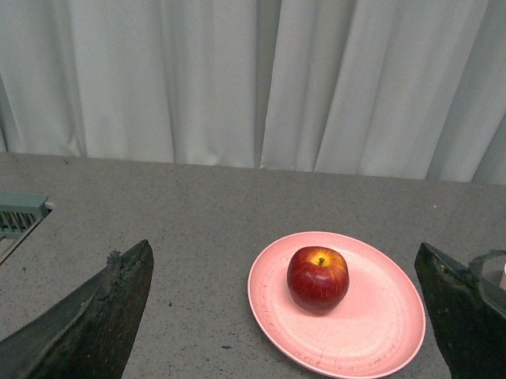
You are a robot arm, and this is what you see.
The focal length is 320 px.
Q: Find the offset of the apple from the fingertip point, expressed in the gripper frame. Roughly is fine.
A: 3 inches to the right, 8 inches down and 8 inches forward to get there.
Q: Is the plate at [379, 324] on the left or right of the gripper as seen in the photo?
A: Confirmed: right.
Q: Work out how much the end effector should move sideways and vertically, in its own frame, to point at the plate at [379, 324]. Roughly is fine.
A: The in-plane displacement from the gripper axis to the plate at [379, 324] amounts to 6 inches to the right and 11 inches down.
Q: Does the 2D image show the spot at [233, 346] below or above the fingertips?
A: The spot at [233, 346] appears below the fingertips in the 2D image.
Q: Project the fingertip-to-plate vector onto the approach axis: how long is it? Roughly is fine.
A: I'd say 7 inches.
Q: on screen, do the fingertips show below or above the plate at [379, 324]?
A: In the photo, the fingertips are above the plate at [379, 324].
